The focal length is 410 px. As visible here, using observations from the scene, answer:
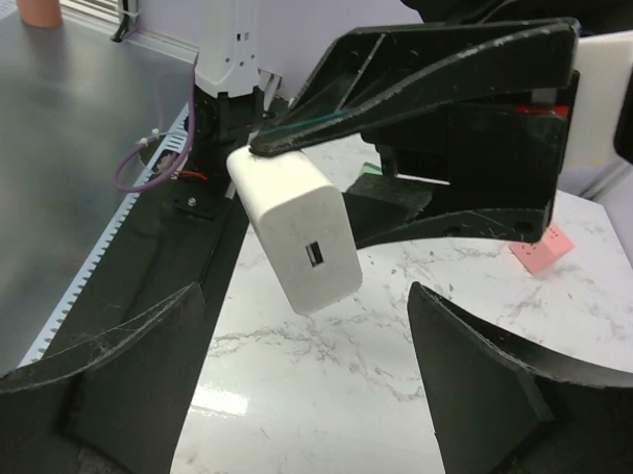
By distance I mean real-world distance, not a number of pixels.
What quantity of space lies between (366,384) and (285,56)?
626mm

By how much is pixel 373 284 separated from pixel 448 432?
458mm

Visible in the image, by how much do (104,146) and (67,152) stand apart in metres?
0.049

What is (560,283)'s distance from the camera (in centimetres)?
68.0

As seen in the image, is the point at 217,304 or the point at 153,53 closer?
the point at 217,304

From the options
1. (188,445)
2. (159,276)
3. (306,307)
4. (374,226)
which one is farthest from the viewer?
(159,276)

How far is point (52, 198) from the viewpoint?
1.635 ft

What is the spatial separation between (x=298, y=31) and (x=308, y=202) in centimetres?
72.1

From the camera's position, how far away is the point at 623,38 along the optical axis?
15.5 cm

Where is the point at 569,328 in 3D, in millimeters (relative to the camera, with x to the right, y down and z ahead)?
(387, 141, 622)

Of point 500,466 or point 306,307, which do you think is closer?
point 500,466

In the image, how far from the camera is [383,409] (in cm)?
45.7

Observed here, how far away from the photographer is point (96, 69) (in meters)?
0.673

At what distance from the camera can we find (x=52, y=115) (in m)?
0.584

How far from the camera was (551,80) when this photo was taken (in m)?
0.150

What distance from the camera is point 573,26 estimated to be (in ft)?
0.461

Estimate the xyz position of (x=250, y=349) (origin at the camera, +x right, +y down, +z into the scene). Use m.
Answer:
(-0.074, 0.127, 0.456)

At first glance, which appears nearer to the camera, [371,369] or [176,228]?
[371,369]

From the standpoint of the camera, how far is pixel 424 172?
0.233 meters

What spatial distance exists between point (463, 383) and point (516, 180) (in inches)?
5.07

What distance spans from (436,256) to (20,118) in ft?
2.093

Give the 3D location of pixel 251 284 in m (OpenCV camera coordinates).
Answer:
(-0.081, 0.060, 0.508)

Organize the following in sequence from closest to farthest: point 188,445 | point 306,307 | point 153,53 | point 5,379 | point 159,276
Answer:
point 5,379 < point 306,307 < point 188,445 < point 159,276 < point 153,53
